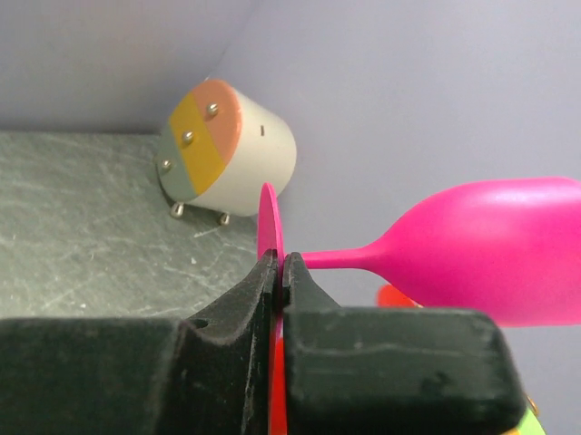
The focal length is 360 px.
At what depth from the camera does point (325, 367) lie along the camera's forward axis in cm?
3.1

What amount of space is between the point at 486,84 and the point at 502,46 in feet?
0.224

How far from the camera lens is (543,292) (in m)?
0.163

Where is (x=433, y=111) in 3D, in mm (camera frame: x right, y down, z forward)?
(273, -207, 711)

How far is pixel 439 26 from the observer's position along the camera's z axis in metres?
0.676

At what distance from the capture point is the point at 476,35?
2.154 ft

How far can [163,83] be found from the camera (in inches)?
30.79

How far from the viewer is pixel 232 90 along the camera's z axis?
647 millimetres

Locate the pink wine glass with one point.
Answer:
(490, 249)

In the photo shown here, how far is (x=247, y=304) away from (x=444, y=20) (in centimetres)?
76.1

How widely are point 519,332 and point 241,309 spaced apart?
32.58 inches

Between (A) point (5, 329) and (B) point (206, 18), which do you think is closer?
(A) point (5, 329)

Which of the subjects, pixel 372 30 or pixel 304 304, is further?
pixel 372 30

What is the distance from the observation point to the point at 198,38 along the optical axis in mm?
744

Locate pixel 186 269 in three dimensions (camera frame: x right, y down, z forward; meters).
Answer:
(-0.198, 0.098, 0.637)

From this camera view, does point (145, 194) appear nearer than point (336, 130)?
Yes

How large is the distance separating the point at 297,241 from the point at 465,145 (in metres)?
0.431

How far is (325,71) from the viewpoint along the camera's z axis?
777 mm
